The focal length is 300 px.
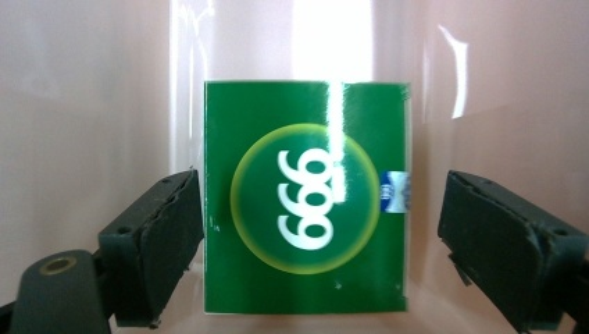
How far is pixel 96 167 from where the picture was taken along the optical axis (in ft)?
0.578

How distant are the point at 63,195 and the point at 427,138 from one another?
0.220m

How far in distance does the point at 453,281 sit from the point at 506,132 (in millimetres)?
98

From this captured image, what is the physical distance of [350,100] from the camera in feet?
0.376

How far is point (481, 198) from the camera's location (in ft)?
0.256

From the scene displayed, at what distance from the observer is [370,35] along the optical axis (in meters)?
0.180

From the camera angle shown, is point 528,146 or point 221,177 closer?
point 221,177

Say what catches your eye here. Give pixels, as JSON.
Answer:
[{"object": "green packet", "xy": [306, 202]}]

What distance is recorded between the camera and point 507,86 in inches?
7.26

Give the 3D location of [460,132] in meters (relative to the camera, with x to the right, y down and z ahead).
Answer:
(0.102, -0.021, 0.184)

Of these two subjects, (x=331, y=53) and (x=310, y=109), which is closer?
(x=310, y=109)

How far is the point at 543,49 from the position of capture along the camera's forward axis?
7.27 inches

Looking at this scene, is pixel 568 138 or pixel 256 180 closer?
pixel 256 180

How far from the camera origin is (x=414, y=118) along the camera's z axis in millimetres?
184

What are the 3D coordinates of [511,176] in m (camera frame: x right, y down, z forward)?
(0.136, 0.006, 0.187)

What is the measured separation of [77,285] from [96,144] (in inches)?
5.79

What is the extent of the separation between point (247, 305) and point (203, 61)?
0.134 metres

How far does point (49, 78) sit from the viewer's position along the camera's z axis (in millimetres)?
173
